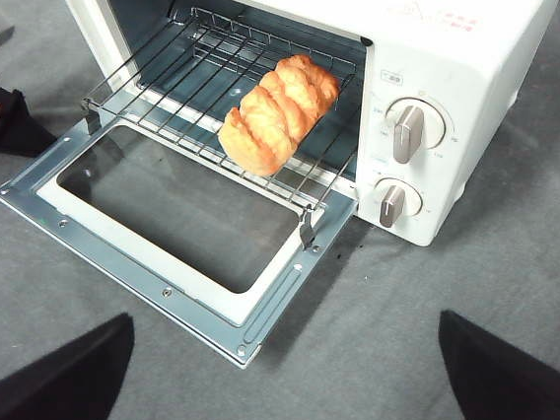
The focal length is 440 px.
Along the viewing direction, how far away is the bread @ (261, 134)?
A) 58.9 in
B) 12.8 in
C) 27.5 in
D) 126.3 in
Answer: B)
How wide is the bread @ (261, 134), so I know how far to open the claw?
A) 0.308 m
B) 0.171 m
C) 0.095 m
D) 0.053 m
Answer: D)
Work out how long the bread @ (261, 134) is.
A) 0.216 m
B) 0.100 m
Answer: B)
